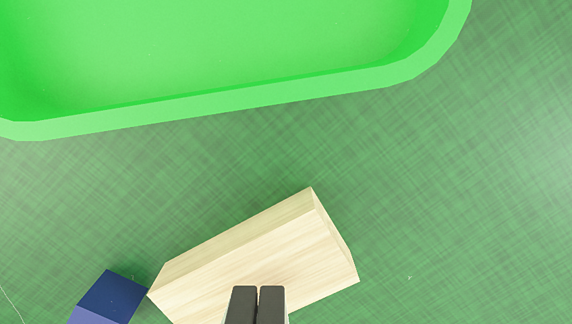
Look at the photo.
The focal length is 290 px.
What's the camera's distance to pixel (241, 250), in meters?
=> 0.123 meters
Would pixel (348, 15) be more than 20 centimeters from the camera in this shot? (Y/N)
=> N
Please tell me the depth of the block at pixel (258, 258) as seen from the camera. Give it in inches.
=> 4.9 inches
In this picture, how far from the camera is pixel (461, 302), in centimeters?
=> 16.0 centimeters
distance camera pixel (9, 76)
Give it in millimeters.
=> 114 millimeters
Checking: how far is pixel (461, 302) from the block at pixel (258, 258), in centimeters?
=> 11.9 centimeters
